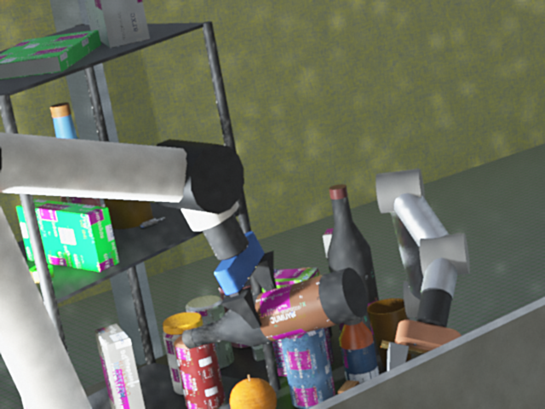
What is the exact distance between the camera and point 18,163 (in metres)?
2.026

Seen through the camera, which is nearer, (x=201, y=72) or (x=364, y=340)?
(x=364, y=340)

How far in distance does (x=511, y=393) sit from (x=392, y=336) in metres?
0.522

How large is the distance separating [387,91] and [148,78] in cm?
101.8

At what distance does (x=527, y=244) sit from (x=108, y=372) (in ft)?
9.990

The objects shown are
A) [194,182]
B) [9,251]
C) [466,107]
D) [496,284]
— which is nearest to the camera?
[9,251]

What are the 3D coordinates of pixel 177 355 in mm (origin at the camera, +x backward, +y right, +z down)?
(-2590, -156, 249)

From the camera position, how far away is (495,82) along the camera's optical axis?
637.1cm

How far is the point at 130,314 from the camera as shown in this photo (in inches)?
191.67

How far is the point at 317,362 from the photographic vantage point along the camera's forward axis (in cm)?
252.5

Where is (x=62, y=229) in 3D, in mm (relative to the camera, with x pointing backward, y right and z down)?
(-2421, -323, 39)

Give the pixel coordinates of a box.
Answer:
[73, 234]

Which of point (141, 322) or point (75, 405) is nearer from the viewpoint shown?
point (75, 405)

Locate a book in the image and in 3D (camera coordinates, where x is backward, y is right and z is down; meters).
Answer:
[47,54], at (-2.314, -0.331, -0.221)

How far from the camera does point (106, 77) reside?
5555 mm

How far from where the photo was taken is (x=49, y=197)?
5.526 meters

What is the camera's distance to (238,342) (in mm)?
2394

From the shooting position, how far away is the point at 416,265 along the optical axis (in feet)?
8.038

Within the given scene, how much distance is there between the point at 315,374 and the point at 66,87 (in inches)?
123.53
